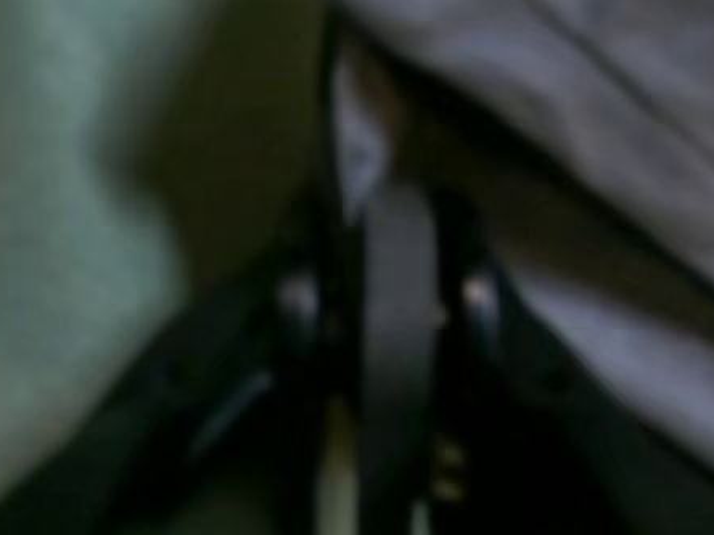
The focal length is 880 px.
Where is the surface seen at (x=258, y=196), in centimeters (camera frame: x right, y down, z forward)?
(-1.4, -1.0, 12.4)

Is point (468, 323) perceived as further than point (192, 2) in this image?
No

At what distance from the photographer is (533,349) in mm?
89

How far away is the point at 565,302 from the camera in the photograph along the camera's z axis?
0.13m

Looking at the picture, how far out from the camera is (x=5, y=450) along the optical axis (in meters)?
0.11

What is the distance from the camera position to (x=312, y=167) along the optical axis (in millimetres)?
123

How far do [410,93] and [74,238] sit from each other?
50mm

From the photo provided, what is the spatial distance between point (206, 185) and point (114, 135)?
0.54 inches

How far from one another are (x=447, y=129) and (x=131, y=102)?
0.145 feet

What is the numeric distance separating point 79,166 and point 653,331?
8.5cm

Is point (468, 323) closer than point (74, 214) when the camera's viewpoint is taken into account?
Yes

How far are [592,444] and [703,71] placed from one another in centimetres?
7.6

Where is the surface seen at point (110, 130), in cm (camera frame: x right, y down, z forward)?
(-3.3, -1.8, 11.8)

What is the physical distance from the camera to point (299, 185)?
124 millimetres

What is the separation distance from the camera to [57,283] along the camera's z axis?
0.12 meters

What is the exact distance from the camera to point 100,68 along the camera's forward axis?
11.8 centimetres

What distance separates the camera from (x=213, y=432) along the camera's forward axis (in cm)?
8.0

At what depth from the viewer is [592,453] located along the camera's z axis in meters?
0.07

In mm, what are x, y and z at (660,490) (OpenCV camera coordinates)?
(24, 18, 70)

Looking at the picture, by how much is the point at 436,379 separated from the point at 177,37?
2.36 inches
